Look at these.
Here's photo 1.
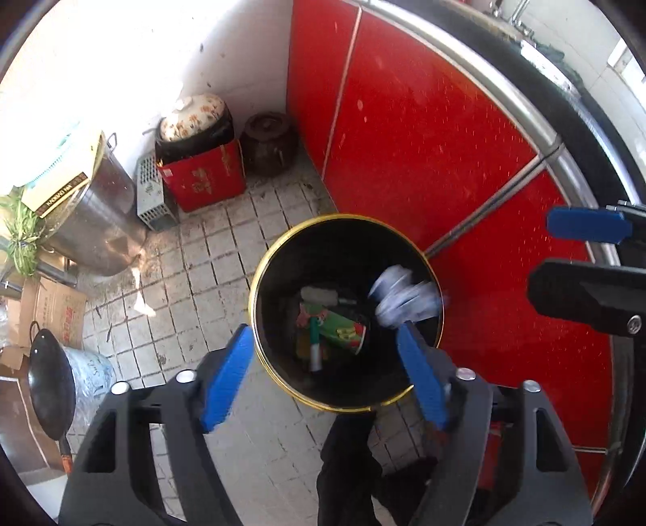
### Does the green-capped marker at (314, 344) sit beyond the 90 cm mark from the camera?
no

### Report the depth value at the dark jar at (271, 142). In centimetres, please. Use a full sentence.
The camera is separated from the dark jar at (271, 142) by 75.8 cm.

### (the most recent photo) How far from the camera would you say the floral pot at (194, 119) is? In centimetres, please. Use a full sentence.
The camera is separated from the floral pot at (194, 119) by 56.4 cm.

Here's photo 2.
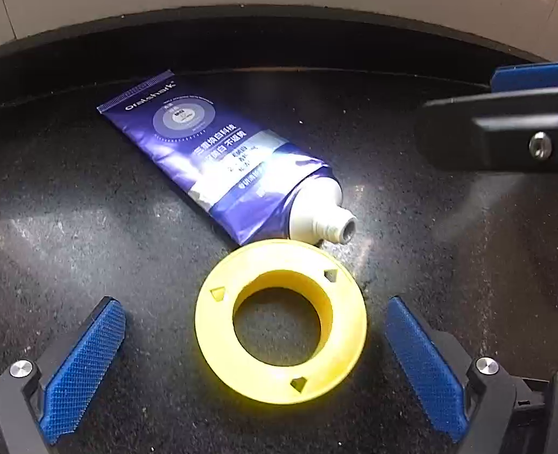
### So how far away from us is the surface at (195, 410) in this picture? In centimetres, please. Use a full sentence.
From where the picture was taken, the surface at (195, 410) is about 10.0 cm away.

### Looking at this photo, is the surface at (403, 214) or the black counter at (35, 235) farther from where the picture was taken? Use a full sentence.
As for the surface at (403, 214) and the black counter at (35, 235), the farther away is the surface at (403, 214).

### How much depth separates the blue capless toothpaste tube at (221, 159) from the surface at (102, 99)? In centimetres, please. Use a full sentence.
Relative to the blue capless toothpaste tube at (221, 159), the surface at (102, 99) is further back by 3.0 cm.

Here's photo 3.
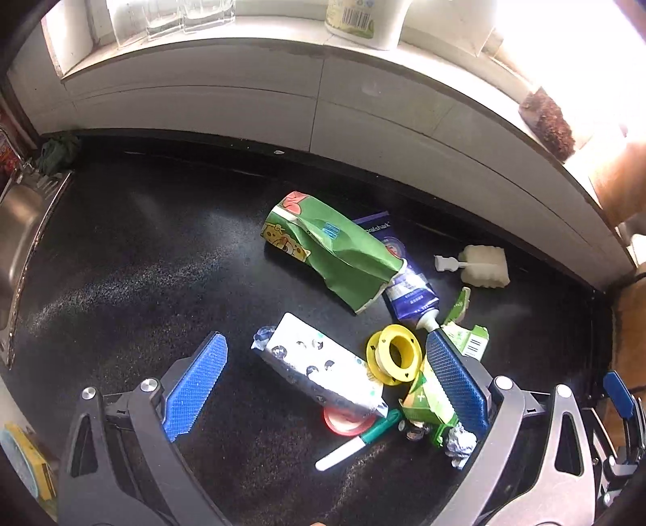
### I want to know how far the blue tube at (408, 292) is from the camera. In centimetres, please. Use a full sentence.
As far as I can tell, the blue tube at (408, 292) is 24.9 cm from the camera.

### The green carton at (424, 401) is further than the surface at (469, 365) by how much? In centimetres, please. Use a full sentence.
The green carton at (424, 401) is farther from the camera than the surface at (469, 365) by 9.4 cm.

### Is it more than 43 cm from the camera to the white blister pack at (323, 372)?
no

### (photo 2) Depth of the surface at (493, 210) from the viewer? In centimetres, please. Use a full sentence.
The distance between the lens and the surface at (493, 210) is 16.5 cm.

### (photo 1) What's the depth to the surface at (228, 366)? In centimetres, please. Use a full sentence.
In camera coordinates, the surface at (228, 366) has a depth of 8.6 cm.

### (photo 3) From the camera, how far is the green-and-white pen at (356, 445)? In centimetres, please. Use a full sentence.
Seen from the camera, the green-and-white pen at (356, 445) lies at a depth of 18.6 cm.

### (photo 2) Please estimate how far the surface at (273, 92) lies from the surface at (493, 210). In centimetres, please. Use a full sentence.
The estimated distance from the surface at (493, 210) to the surface at (273, 92) is 14.9 cm.

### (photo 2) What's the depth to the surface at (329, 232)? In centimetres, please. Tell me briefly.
The camera depth at the surface at (329, 232) is 11.6 cm.

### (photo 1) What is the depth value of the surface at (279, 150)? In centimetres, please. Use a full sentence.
Along the camera's viewing axis, the surface at (279, 150) is 79.1 cm out.

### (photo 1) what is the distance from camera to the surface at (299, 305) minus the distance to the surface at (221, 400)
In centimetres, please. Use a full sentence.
Along the optical axis, the surface at (299, 305) is offset behind the surface at (221, 400) by 40.2 cm.

